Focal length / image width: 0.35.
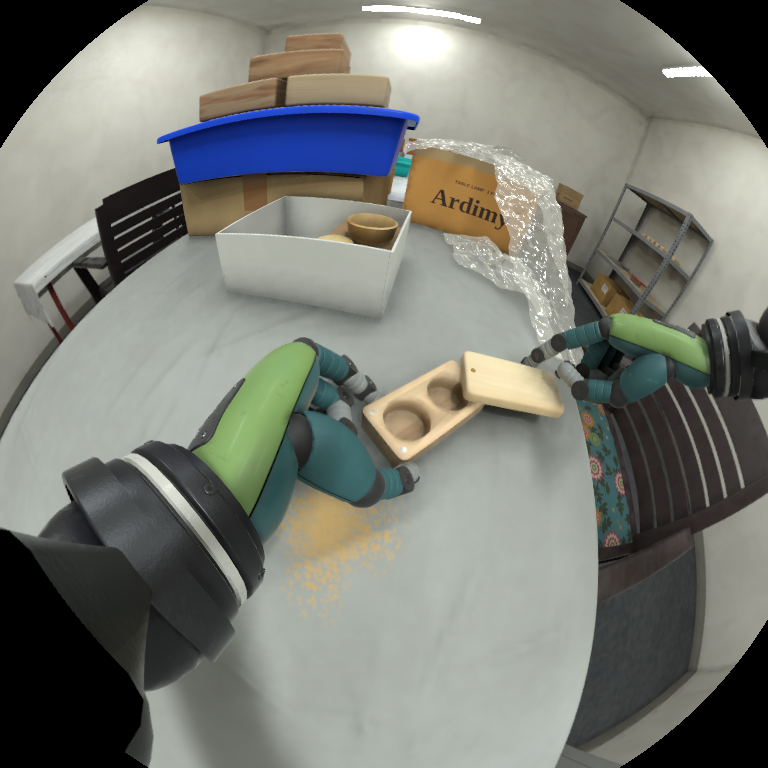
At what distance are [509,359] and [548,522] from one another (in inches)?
6.99

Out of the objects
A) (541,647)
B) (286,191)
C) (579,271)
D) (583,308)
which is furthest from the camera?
(579,271)

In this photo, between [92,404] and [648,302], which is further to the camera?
[648,302]

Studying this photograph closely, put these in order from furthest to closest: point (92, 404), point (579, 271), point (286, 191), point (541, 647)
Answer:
1. point (579, 271)
2. point (286, 191)
3. point (92, 404)
4. point (541, 647)

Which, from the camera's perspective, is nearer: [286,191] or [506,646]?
[506,646]

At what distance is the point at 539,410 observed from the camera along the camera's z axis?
200 mm

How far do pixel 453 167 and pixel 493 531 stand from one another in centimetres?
58.8

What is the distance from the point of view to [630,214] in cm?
182.5

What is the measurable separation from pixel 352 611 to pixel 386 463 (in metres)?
0.106

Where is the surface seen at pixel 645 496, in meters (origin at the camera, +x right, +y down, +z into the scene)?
(0.745, 0.321, 0.467)

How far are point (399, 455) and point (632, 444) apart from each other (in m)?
0.879

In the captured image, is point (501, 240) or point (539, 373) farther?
point (501, 240)

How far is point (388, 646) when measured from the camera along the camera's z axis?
109 mm

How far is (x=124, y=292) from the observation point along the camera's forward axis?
0.899ft

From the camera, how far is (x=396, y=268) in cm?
32.1

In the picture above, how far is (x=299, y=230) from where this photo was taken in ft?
1.236

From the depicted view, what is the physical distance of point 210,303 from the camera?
272 mm

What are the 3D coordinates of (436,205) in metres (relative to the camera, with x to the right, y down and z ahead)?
(0.110, -0.375, 0.479)

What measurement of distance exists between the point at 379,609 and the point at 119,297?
514 millimetres

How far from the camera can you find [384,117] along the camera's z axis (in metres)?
0.223

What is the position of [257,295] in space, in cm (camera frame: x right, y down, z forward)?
(-15.0, -10.5, 28.7)

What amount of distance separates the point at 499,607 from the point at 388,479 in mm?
128

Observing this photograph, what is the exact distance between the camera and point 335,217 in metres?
0.354
